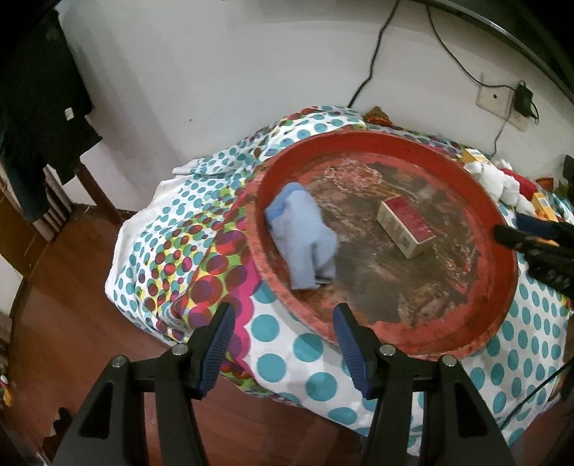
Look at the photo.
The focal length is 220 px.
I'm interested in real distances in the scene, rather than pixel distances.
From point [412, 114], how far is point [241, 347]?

Estimated: 53.0cm.

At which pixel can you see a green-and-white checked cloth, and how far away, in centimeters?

I don't see any green-and-white checked cloth in this image.

